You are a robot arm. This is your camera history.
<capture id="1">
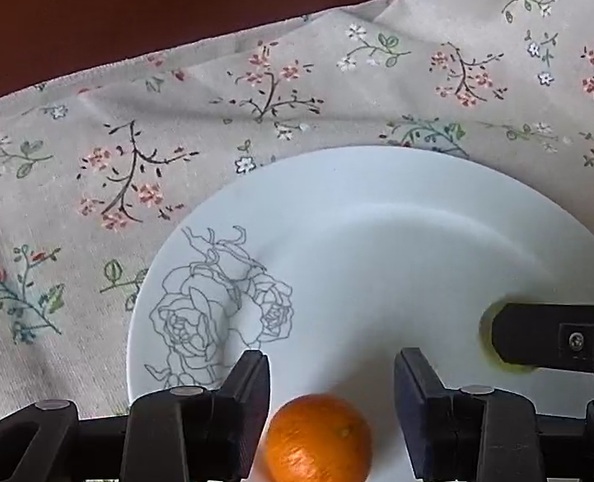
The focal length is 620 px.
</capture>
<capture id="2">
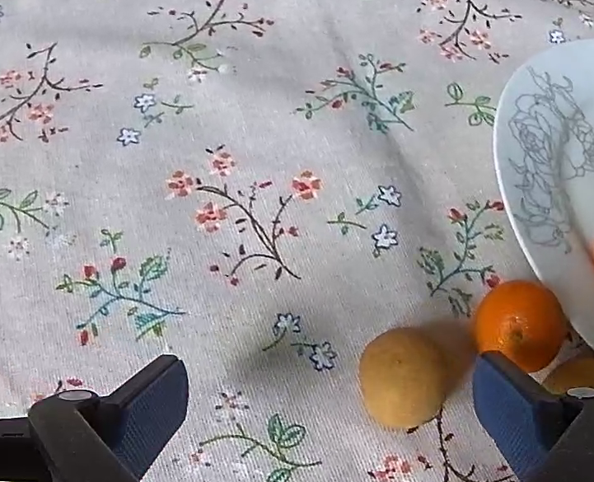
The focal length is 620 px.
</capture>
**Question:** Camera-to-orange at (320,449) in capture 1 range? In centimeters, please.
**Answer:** 17.1 cm

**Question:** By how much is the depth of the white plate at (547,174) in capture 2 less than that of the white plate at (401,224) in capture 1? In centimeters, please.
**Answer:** 3.6 cm

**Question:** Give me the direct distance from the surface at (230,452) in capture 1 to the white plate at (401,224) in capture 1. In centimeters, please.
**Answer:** 17.3 cm

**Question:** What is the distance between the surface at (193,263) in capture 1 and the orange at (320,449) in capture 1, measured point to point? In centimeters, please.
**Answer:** 8.9 cm

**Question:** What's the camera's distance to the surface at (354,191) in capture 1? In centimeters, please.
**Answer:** 26.6 cm

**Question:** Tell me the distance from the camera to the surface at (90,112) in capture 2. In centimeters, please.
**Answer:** 23.7 cm

